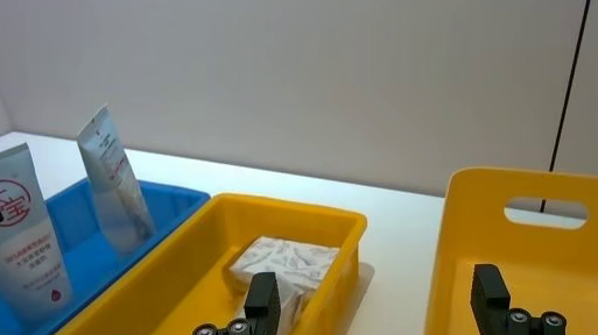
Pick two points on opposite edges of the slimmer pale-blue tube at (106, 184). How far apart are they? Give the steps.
Actual size ≈ 4.3 cm
Opposite edges: (92, 190), (133, 174)
Size in the image = √((133 - 92)² + (190 - 174)²) = 44 px
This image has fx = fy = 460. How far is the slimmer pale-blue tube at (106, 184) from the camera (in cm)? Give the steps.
Distance = focal length · actual size / size in the image = 460 · 4.3 / 44 = 45.0 cm
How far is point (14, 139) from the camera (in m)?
0.799
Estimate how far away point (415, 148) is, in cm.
59.6
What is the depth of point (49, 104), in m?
0.759
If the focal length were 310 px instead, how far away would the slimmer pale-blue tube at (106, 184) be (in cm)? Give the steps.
Distance = focal length · actual size / size in the image = 310 · 4.3 / 44 = 30.3 cm
